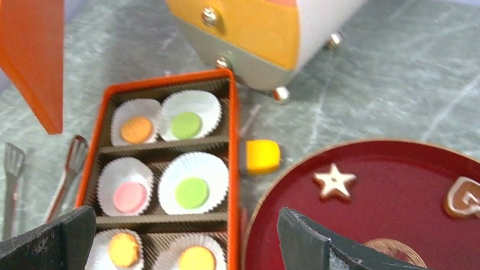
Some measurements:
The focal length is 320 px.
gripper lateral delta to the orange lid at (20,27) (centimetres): left: 17.0
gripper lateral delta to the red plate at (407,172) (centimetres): right: 25.0
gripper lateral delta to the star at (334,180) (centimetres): right: 16.7
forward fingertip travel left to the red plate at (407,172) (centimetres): 16.0
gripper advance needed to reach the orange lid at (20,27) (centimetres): 22.8
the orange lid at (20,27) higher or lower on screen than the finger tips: higher
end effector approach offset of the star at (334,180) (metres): 0.158
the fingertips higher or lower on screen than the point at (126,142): lower
